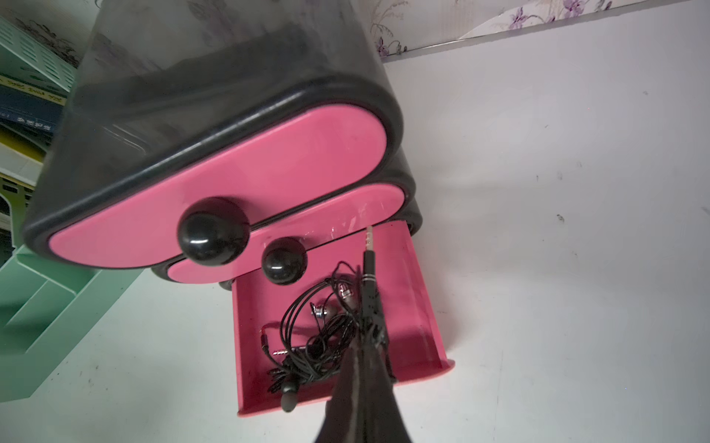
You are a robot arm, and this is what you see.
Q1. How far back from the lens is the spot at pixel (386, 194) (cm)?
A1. About 14.9cm.

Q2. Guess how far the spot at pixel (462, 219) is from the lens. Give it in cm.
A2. Its depth is about 23.5cm.

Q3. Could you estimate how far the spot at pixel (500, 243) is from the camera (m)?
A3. Around 0.219m.

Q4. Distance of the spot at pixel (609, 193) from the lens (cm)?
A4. Somewhere near 20.7cm.

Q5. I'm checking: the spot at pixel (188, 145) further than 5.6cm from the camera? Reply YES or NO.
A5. YES

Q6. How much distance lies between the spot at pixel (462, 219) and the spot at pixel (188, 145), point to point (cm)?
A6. Roughly 21.8cm in a straight line.

